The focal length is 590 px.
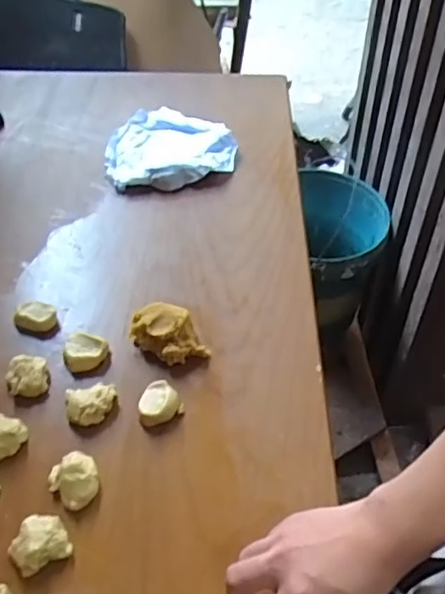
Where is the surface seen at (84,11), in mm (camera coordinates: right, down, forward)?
(-312, -646, 1295)

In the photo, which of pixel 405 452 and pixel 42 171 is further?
pixel 405 452

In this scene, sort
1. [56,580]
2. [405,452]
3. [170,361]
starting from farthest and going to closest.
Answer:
[405,452] → [170,361] → [56,580]

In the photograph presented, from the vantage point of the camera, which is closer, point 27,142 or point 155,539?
point 155,539

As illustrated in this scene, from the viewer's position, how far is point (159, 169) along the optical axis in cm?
80.4

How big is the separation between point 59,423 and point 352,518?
0.990ft

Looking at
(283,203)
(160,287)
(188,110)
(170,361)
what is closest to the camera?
(170,361)

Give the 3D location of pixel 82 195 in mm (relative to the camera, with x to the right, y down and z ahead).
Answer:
(-194, -140, 804)

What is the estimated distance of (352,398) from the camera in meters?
1.37

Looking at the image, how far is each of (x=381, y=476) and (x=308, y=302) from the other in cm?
76.8

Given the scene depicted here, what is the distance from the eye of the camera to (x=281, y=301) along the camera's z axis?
0.71 meters

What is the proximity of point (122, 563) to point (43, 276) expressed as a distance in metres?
0.36

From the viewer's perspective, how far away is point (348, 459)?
132.9 centimetres

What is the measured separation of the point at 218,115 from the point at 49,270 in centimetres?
35.8

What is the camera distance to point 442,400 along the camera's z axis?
4.583ft

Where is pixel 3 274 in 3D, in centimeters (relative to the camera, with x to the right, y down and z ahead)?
(-27.0, -2.7, 71.7)

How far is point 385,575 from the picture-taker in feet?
1.39

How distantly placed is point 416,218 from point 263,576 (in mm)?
878

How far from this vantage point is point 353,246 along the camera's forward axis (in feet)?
4.38

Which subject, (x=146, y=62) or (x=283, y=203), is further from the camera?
(x=146, y=62)

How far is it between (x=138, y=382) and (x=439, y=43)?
0.79 metres

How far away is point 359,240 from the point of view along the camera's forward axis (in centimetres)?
133.4

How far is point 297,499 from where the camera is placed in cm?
54.5
